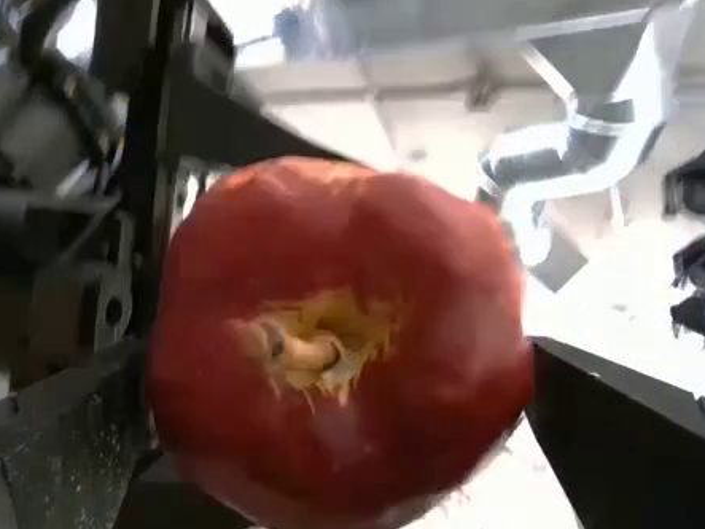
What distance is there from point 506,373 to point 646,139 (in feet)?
7.345

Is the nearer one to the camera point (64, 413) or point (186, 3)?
point (64, 413)

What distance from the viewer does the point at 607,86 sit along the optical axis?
1.871 metres

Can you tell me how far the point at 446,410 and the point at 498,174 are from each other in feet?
7.824

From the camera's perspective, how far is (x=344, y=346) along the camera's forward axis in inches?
3.53

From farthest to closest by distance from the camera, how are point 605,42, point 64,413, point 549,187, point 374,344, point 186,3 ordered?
1. point 549,187
2. point 605,42
3. point 186,3
4. point 374,344
5. point 64,413

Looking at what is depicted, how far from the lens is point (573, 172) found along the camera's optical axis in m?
2.177

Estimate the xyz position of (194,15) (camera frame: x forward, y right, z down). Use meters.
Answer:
(0.133, -0.042, -0.067)

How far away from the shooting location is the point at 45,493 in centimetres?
6.4

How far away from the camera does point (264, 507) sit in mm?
87

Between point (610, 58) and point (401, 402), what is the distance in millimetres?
2042

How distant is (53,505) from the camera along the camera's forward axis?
0.216 feet

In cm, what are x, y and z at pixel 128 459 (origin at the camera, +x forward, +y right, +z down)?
(8.9, -4.1, 3.5)

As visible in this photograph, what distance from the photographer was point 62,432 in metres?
0.067

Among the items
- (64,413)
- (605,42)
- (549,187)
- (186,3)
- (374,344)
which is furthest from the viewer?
(549,187)

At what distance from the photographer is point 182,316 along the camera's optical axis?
8.8 centimetres

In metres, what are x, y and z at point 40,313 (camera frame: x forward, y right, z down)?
(0.128, -0.083, 0.013)

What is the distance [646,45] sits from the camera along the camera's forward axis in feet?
5.810

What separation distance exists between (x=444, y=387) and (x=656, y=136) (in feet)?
7.504

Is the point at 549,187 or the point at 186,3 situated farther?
the point at 549,187

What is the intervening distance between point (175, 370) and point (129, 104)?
0.275ft

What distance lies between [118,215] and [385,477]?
96 mm
